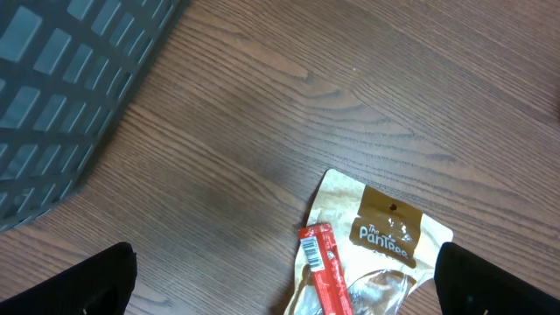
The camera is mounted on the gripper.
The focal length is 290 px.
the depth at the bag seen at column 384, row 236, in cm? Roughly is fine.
28cm

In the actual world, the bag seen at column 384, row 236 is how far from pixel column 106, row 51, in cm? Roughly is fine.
29cm

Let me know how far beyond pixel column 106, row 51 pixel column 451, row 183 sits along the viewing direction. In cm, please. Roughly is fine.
11cm

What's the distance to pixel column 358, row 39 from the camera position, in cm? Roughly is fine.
31cm

